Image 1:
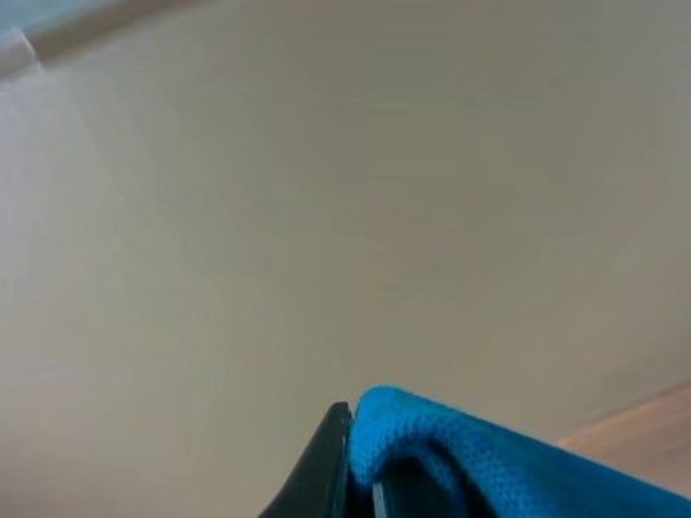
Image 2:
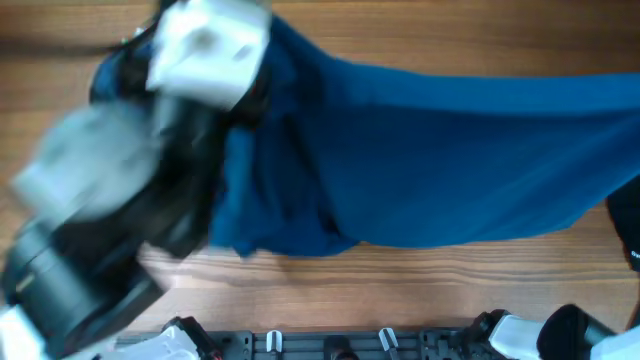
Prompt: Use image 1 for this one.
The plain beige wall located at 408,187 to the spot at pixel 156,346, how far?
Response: 36.6 cm

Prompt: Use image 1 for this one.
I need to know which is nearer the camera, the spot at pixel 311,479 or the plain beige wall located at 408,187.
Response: the spot at pixel 311,479

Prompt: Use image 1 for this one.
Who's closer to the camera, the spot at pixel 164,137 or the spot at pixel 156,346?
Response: the spot at pixel 164,137

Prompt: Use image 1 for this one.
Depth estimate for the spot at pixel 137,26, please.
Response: 44.6 cm

